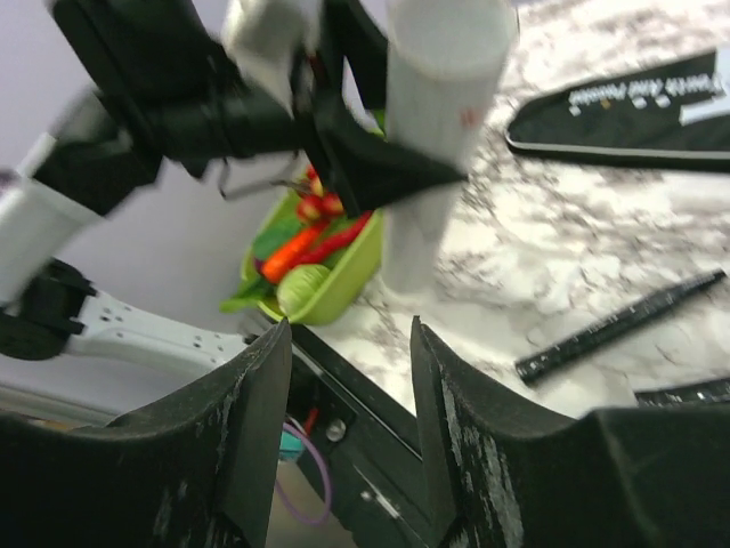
What's the z-distance of the spot at x=49, y=202 from the camera?
314 mm.
What's the z-distance of the spot at x=468, y=500 from the camera?
69 mm.
What's the z-distance of the spot at x=551, y=113 from the camera?
612 mm.
What's the z-distance of the spot at x=310, y=316 from the camera?
679 mm.
What's the z-distance of the spot at x=184, y=19 from the camera?
243 mm.
What's the z-distance of the spot at x=215, y=30 from the camera?
718 mm.
